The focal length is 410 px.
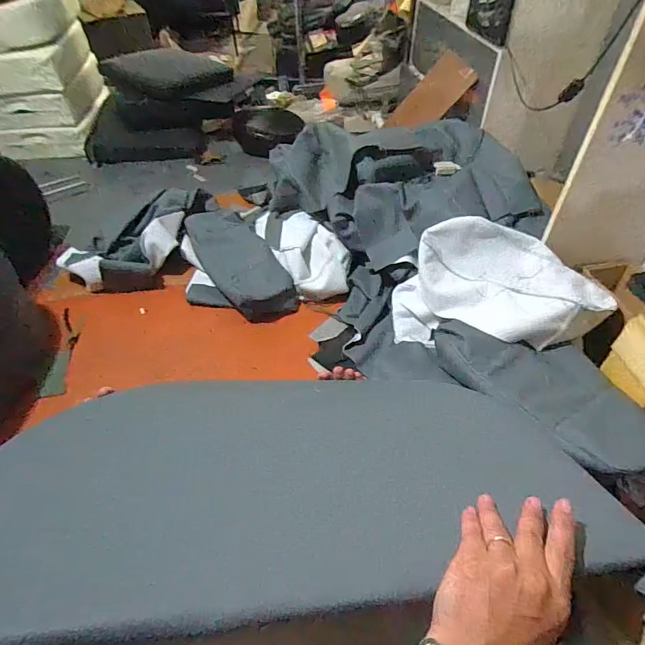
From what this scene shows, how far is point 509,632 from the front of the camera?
290mm

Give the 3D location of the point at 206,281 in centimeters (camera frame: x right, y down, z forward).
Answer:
(-33.0, -11.7, 115.5)

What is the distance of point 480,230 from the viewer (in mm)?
969

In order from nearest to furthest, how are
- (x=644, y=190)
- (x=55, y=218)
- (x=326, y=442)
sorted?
(x=326, y=442) < (x=644, y=190) < (x=55, y=218)

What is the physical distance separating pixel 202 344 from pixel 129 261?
31.4cm

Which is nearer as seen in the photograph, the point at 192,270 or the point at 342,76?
the point at 192,270

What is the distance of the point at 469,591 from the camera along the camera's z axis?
1.018 feet

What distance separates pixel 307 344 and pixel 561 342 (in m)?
0.57

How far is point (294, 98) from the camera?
203.3 cm

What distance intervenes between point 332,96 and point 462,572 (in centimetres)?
208.5

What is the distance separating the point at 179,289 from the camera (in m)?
1.17

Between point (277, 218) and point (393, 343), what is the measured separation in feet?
1.76

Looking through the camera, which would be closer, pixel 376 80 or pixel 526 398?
pixel 526 398

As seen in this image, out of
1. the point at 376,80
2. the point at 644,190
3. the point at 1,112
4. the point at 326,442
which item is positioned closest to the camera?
the point at 326,442

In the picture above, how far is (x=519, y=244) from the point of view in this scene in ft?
3.15

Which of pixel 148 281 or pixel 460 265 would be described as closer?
pixel 460 265

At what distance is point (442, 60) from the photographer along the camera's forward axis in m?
1.32

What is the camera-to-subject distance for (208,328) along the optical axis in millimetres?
1082

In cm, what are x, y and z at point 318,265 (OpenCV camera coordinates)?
(-1.0, -15.8, 112.5)

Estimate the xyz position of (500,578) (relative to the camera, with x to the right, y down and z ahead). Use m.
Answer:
(0.134, 0.193, 0.307)

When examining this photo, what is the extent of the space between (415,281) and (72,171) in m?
1.31

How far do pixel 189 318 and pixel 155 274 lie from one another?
17.4cm

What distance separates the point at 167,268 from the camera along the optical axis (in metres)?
1.18
